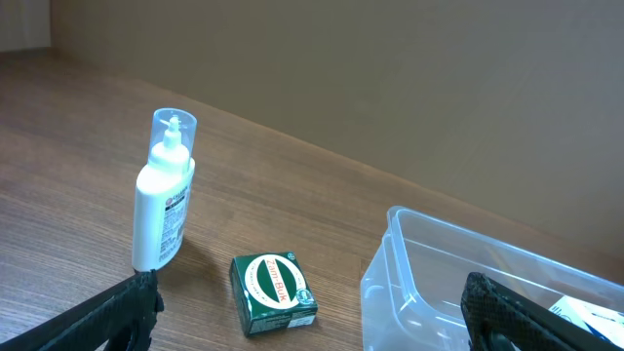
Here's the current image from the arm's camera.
The green Zam-Buk box less wide than 100 mm? Return a boolean. true
Along the viewing direction, how far away is the white bottle in mm? 230
what is distance of the green Zam-Buk box to the camera
I need it in mm. 265
